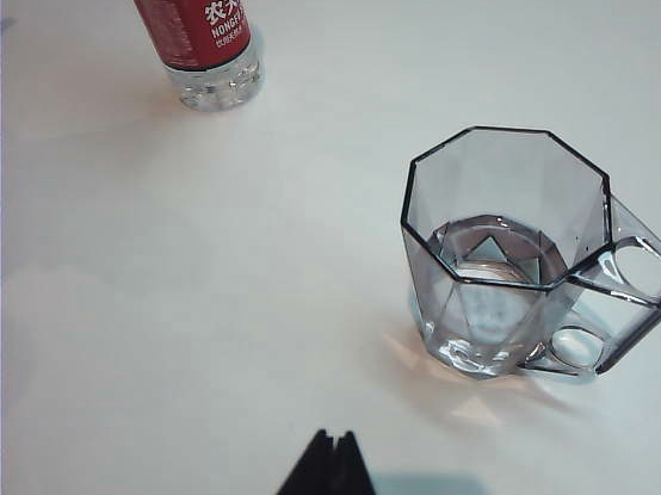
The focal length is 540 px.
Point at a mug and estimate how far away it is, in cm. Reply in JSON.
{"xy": [507, 259], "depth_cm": 29.0}
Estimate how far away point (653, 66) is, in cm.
40.2
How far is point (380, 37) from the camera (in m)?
0.432
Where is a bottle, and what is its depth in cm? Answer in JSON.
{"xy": [197, 25], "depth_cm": 33.6}
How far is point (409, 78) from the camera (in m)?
0.402
